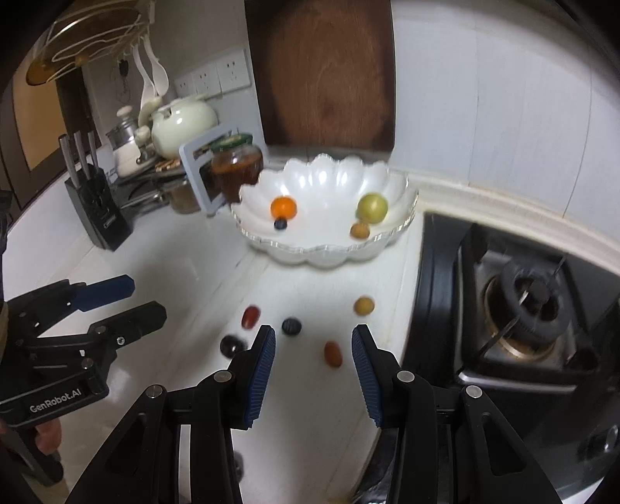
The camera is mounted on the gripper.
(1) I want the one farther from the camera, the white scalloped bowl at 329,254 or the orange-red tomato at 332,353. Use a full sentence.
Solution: Seen from the camera, of the white scalloped bowl at 329,254 and the orange-red tomato at 332,353 the further one is the white scalloped bowl.
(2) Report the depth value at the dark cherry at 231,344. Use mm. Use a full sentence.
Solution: The depth of the dark cherry at 231,344 is 234 mm.
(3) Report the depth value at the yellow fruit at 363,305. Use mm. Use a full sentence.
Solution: The z-distance from the camera to the yellow fruit at 363,305 is 257 mm.
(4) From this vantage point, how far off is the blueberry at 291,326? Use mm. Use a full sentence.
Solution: The camera is separated from the blueberry at 291,326 by 254 mm.
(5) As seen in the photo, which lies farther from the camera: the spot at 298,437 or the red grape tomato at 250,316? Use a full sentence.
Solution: Out of the spot at 298,437 and the red grape tomato at 250,316, the one further from the camera is the red grape tomato at 250,316.
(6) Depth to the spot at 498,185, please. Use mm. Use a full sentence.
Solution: The range from the camera to the spot at 498,185 is 337 mm.
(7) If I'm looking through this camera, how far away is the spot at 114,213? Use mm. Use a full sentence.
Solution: From the viewpoint of this photo, the spot at 114,213 is 437 mm away.
